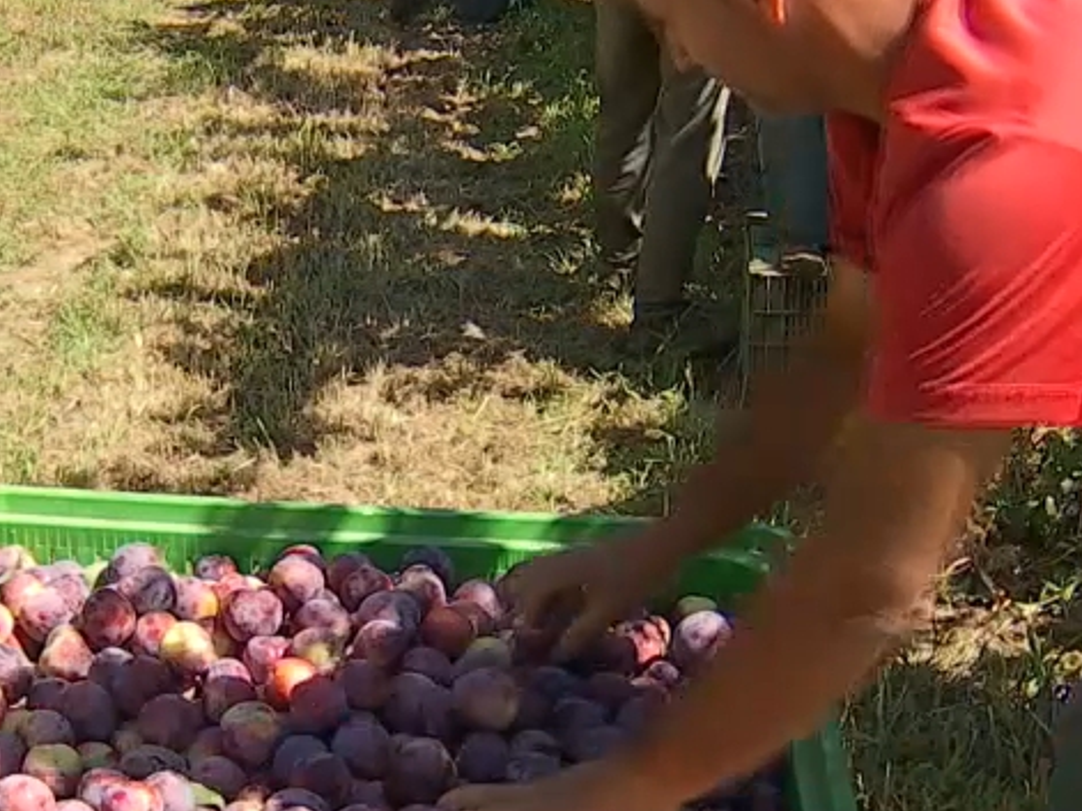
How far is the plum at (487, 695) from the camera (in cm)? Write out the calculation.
Opposite edges: (451, 697), (522, 697)
Physical span ~ 8.3 cm
Apparent span = 522 - 451 = 71 px
Focal length ~ 1790 px
Distance = focal length * physical span / apparent span = 1790 * 8.3 / 71 = 209.3 cm
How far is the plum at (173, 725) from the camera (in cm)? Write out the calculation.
Opposite edges: (134, 721), (204, 721)
Physical span ~ 8.4 cm
Apparent span = 204 - 134 = 70 px
Distance = focal length * physical span / apparent span = 1790 * 8.4 / 70 = 214.8 cm
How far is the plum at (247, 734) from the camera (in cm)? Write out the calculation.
Opposite edges: (251, 701), (251, 768)
Physical span ~ 7.7 cm
Apparent span = 768 - 701 = 67 px
Distance = focal length * physical span / apparent span = 1790 * 7.7 / 67 = 205.7 cm
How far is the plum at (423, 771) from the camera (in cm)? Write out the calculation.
Opposite edges: (384, 775), (455, 775)
Physical span ~ 8.0 cm
Apparent span = 455 - 384 = 71 px
Distance = focal length * physical span / apparent span = 1790 * 8.0 / 71 = 201.7 cm
